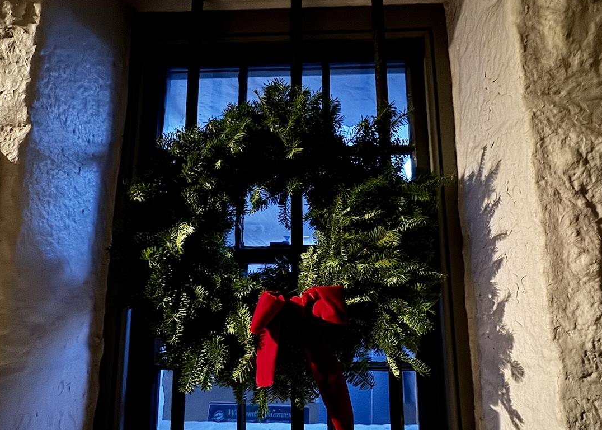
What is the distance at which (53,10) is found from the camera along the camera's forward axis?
105cm

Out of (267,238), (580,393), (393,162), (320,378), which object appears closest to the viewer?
(580,393)

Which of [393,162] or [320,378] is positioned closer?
[320,378]

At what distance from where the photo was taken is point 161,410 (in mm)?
1277

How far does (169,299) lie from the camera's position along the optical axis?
0.95m

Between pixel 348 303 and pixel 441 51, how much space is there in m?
0.86

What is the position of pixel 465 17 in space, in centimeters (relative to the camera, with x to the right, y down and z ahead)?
(45, -54, 123)

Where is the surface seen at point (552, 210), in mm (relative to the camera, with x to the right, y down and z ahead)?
(463, -7, 820)

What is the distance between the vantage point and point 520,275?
0.89 meters

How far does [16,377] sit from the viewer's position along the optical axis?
2.94ft

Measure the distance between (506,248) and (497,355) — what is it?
0.24m

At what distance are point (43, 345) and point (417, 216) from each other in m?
0.87

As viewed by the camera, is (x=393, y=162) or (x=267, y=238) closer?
(x=393, y=162)

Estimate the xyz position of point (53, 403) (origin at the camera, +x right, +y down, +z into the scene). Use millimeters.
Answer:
(-566, 431, 1000)

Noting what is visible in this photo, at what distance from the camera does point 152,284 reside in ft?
3.14

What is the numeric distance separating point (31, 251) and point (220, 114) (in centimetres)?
71

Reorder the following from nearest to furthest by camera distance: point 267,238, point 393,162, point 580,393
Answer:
point 580,393, point 393,162, point 267,238

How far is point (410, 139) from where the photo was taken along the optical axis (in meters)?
1.36

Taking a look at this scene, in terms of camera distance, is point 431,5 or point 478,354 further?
point 431,5

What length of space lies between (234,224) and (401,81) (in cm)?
75

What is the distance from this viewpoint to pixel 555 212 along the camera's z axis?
819 mm

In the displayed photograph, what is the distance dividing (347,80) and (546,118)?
71cm

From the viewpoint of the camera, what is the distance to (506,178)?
0.97m
